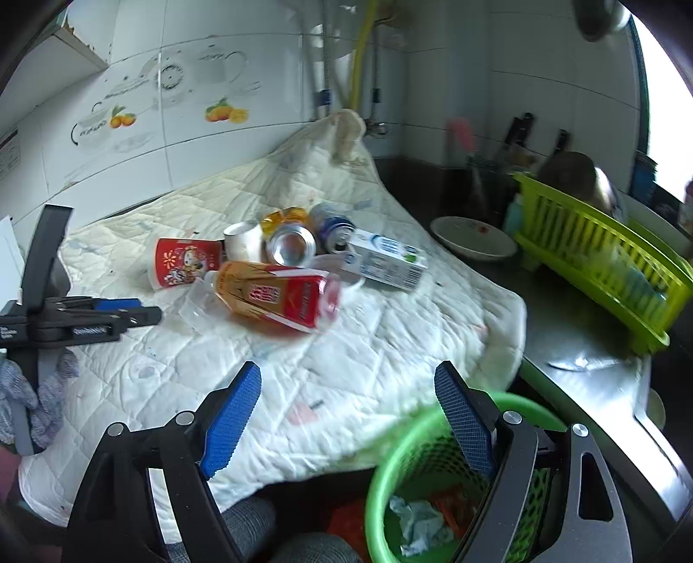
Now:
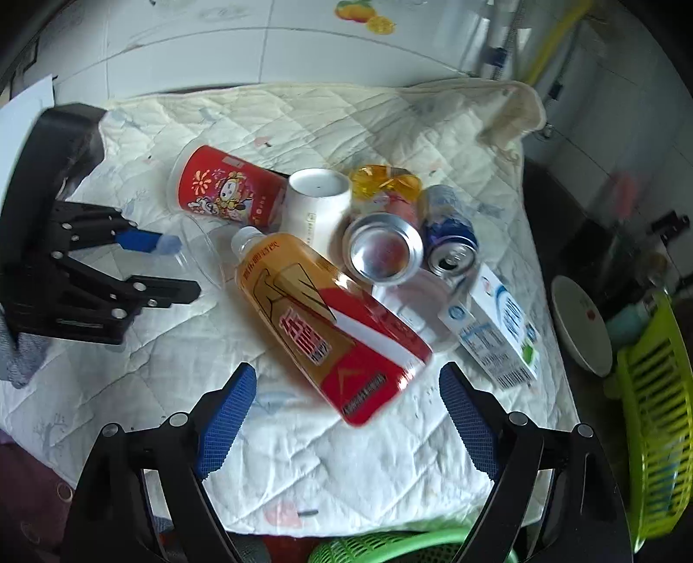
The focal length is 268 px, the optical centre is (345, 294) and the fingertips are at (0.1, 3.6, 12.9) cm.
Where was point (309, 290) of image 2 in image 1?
[257, 271]
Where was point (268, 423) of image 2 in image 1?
[266, 363]
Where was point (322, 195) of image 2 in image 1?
[244, 231]
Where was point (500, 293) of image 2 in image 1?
[375, 238]
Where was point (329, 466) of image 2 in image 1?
[315, 370]
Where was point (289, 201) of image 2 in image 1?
[228, 243]
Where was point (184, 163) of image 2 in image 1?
[154, 251]
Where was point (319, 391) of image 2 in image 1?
[285, 320]
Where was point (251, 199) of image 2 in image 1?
[205, 259]
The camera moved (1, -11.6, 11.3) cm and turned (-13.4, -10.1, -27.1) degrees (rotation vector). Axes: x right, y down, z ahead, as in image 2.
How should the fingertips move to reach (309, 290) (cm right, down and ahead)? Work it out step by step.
In image 1: (257, 271)
Lens distortion: small
Corrected for the turn = (257, 271) rotated by (13.4, 10.1, 27.1) degrees = (337, 181)
Disparity in y = 181 - 290 = -109 px
Pixels from centre = 181 - 294 = -113 px
Depth = (focal length * move down - pixels from centre * move ahead) / disparity = (268 * (-11.6) - (-113) * 11.3) / (-109) = (-3108.8 - (-1276.9)) / (-109) = -1831.9 / (-109) = 16.8 cm
Right of the camera = (x - centre x) * depth / focal length = (309 - 345) * 16.8 / 268 = -2.3 cm
Down from the camera = (y - centre y) * depth / focal length = (290 - 294) * 16.8 / 268 = -0.3 cm
From the fingertips = (right, down, depth) - fingertips = (-2.3, -0.3, 16.8) - (0.1, 3.6, 12.9) = (-2.4, -3.9, 3.9) cm
Would closing now pinch that exact spot? no
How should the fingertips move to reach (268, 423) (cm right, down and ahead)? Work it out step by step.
In image 1: (266, 363)
Lens distortion: too large to triangulate
Depth by eye ≈ 16.8 cm
Right of the camera ≈ -5.4 cm
Down from the camera ≈ 9.1 cm
From the fingertips = (right, down, depth) - fingertips = (-5.4, 9.1, 16.8) - (0.1, 3.6, 12.9) = (-5.5, 5.5, 3.9) cm
Would closing now pinch that exact spot? no
